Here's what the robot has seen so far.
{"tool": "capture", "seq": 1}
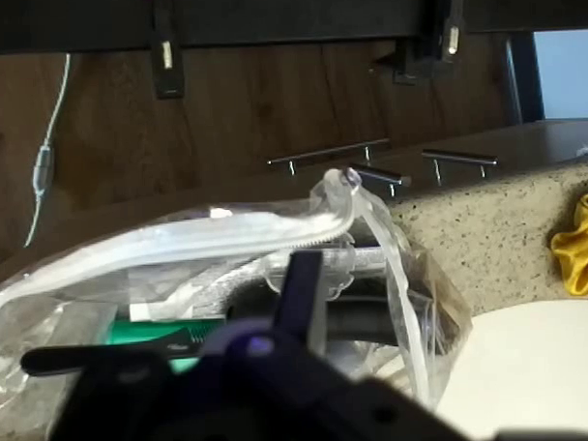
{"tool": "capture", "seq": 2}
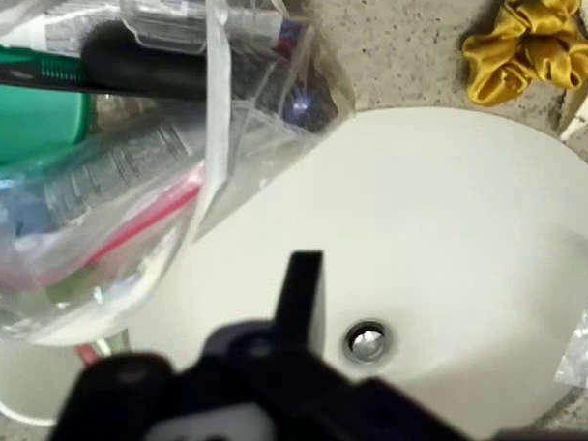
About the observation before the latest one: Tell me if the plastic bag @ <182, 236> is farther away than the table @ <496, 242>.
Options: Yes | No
No
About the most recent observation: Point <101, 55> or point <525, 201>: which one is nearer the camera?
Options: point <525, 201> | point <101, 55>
point <101, 55>
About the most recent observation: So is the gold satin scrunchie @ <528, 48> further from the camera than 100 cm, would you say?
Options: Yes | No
No
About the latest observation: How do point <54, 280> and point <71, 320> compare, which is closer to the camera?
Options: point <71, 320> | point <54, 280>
point <71, 320>
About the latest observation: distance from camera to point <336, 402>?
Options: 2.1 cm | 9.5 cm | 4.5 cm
9.5 cm
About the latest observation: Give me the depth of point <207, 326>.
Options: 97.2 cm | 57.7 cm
57.7 cm
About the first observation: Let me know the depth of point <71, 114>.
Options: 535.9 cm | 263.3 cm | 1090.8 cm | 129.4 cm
129.4 cm
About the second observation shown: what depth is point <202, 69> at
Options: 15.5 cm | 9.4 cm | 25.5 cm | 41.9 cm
41.9 cm
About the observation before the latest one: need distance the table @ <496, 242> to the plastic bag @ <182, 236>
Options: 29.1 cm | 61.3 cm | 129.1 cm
29.1 cm
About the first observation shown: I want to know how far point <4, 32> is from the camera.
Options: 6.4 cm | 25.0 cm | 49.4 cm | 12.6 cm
49.4 cm
